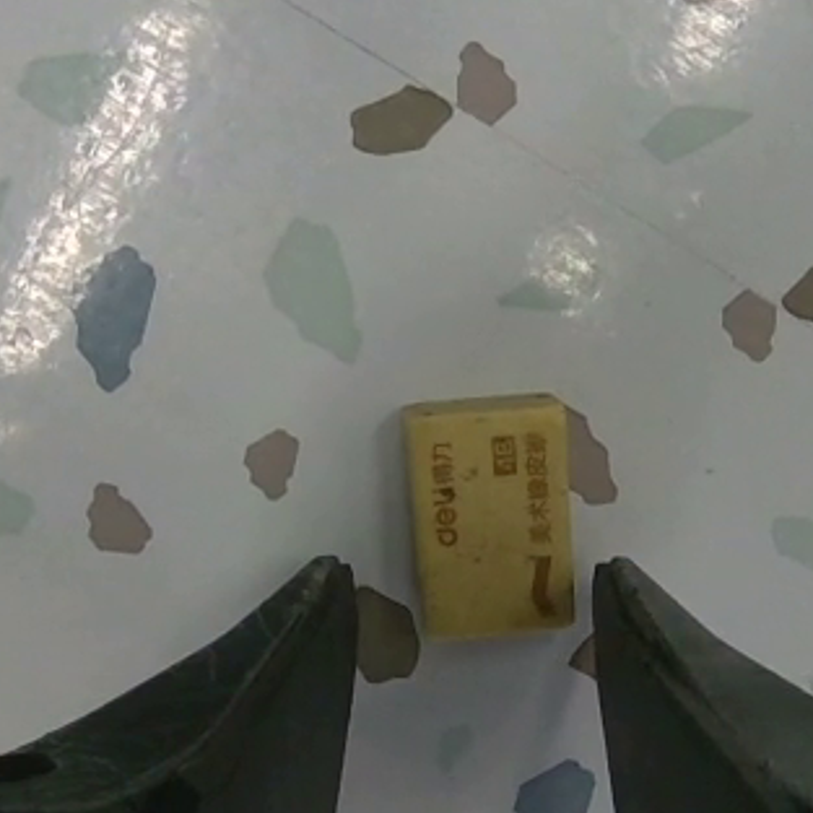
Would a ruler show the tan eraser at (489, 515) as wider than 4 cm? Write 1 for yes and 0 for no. 0
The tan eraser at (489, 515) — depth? 0.140 m
